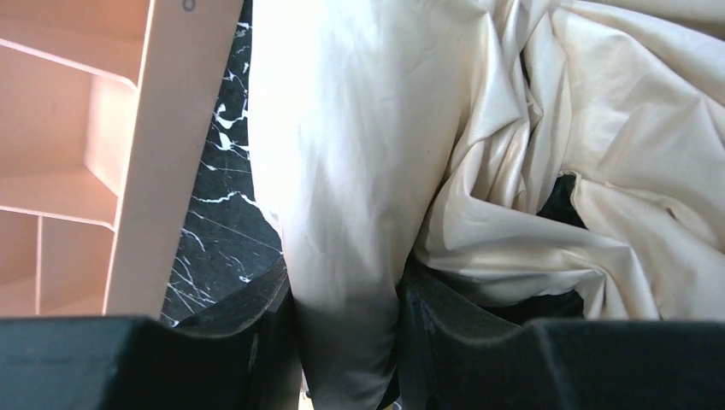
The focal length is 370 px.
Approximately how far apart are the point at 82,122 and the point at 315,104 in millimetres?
188

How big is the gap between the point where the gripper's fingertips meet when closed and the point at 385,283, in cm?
5.6

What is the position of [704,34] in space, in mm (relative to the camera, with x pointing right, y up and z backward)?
(85, 43, -90)

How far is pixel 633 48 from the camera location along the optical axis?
93mm

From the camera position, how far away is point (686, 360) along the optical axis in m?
0.032

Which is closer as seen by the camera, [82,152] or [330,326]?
[330,326]

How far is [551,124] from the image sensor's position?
0.108m

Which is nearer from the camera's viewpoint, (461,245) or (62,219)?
(461,245)

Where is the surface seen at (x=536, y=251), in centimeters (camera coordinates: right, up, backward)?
(5.0, -1.2, -10.3)

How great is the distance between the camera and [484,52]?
0.093 meters

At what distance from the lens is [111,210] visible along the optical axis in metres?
0.198

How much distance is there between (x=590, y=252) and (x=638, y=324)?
0.077m

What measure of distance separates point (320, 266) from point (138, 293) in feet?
0.654

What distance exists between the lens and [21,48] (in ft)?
0.458

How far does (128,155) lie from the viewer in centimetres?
16.8

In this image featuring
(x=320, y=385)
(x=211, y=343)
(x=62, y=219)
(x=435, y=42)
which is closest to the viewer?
(x=211, y=343)

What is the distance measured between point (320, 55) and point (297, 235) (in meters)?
0.040

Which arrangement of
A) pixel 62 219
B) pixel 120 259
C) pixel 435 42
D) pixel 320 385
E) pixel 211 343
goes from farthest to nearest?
pixel 120 259 → pixel 62 219 → pixel 320 385 → pixel 435 42 → pixel 211 343

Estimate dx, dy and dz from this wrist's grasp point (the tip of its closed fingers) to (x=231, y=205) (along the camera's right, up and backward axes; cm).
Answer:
(-6.6, 1.9, -5.4)

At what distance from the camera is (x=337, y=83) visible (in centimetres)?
7.9

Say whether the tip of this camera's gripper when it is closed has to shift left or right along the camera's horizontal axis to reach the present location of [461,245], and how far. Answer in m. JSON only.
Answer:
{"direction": "right", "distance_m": 0.031}

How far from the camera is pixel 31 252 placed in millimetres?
222

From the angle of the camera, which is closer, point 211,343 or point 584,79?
point 211,343

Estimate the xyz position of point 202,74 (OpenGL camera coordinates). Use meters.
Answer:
(-0.073, 0.063, -0.173)

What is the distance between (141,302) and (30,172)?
100 millimetres

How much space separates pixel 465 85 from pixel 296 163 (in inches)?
1.85

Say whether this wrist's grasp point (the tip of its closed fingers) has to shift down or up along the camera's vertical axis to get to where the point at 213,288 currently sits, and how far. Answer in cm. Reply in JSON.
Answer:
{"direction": "down", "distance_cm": 3.2}
